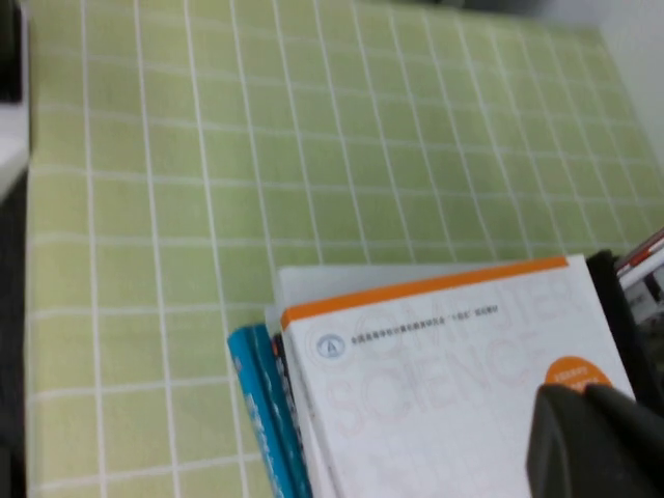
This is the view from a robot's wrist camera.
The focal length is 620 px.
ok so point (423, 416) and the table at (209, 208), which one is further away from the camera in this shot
When point (423, 416) and the table at (209, 208) are compared by camera distance, the farther is the table at (209, 208).
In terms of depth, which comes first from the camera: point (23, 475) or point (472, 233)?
When point (23, 475) and point (472, 233) are compared by distance to the camera, the closer is point (23, 475).
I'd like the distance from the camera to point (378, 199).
Point (378, 199) appears at a camera distance of 49.7 cm.
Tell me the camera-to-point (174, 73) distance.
Point (174, 73) sits 47.6 cm from the camera.
